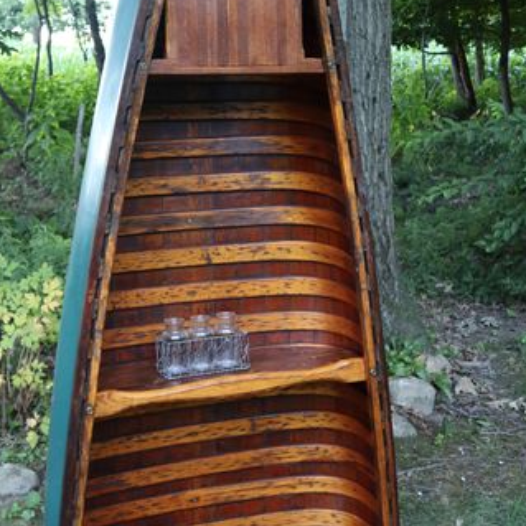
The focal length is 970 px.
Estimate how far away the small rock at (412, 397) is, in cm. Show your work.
Opposite edges: (390, 396), (436, 396)
True span ≈ 19.4 cm
Span in the image = 436 − 390 = 46 px
Distance from the camera = focal length × true span / span in the image = 970 × 19.4 / 46 = 409.1 cm
